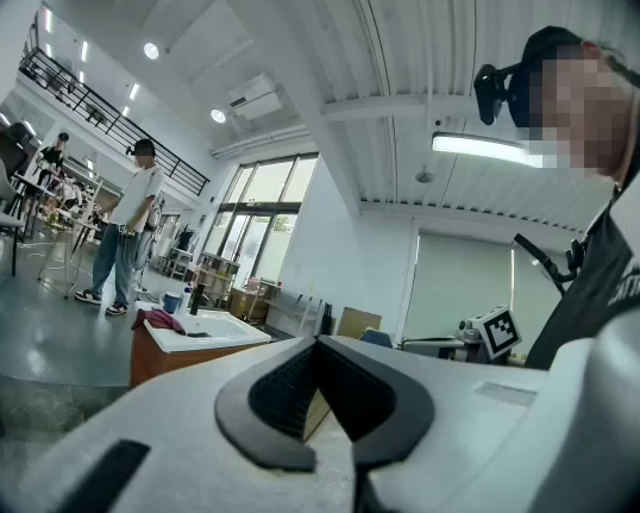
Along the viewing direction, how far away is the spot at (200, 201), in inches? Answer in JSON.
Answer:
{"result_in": 227.2}
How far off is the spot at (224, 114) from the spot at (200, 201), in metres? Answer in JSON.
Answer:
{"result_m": 3.235}
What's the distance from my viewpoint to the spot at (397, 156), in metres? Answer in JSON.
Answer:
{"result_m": 1.976}
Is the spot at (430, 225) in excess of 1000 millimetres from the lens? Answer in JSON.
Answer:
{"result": true}
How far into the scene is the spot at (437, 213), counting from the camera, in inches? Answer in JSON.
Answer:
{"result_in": 105.3}
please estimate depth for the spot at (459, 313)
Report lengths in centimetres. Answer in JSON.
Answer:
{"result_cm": 233.7}
